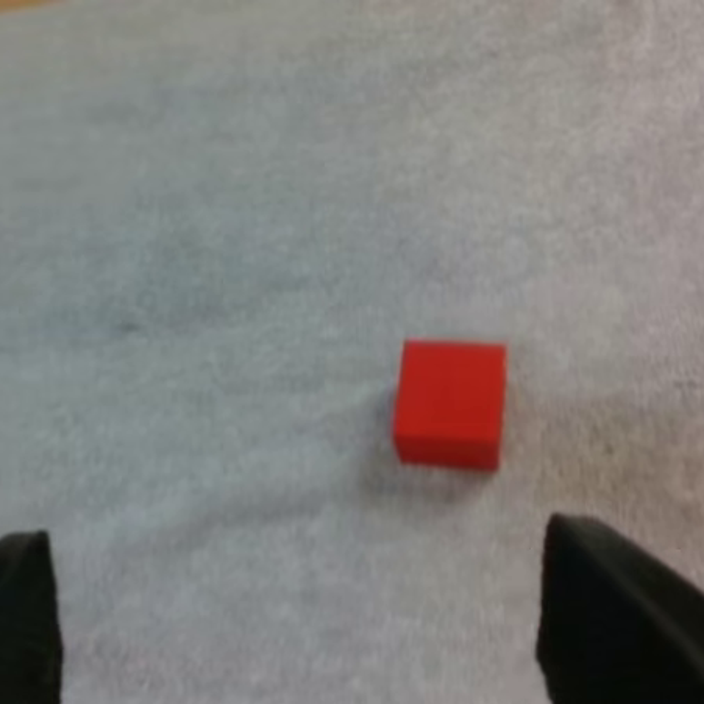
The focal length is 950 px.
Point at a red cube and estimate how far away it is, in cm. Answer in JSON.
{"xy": [450, 403], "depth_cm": 36.1}
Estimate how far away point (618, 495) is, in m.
0.38
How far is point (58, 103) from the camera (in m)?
0.50
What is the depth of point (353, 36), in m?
0.47
